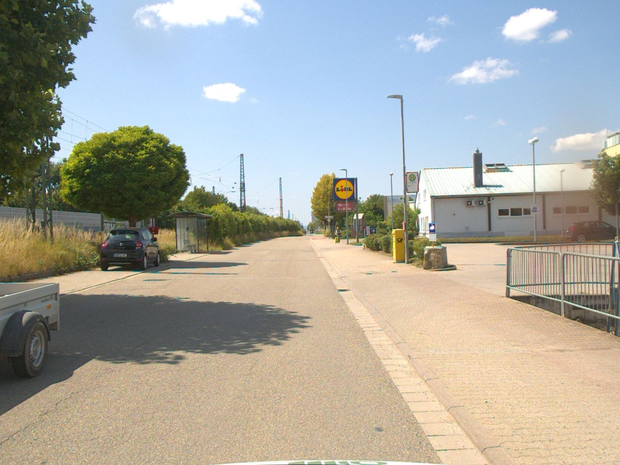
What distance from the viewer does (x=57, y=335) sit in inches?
280

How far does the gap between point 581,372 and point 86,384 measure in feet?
16.4

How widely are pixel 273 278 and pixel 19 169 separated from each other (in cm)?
787

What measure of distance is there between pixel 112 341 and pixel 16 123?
579cm

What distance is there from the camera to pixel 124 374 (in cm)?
653

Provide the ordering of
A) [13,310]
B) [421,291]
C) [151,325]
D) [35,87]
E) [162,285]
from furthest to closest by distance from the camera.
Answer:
1. [162,285]
2. [421,291]
3. [35,87]
4. [151,325]
5. [13,310]

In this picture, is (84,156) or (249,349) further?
(84,156)

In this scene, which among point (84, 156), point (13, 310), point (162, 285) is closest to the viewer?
point (13, 310)

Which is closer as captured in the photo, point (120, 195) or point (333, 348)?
point (333, 348)

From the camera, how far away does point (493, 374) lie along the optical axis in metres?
6.47

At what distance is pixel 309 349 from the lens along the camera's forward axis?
7921mm

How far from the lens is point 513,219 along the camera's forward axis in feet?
194

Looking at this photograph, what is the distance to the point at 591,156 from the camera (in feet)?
128

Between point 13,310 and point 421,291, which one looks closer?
point 13,310

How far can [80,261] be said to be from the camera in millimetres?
23338

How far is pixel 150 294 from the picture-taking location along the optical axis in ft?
47.8

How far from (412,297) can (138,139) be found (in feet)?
57.5

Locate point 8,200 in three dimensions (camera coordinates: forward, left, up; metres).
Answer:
(13.33, 6.46, 0.65)

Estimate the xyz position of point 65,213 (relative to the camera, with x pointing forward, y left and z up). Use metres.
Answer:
(69.57, 27.27, 2.01)

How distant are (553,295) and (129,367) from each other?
8964 millimetres

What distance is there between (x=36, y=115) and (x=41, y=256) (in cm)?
787

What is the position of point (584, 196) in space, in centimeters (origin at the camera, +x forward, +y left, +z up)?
(5857, -2563, 318)

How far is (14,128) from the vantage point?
13.7m
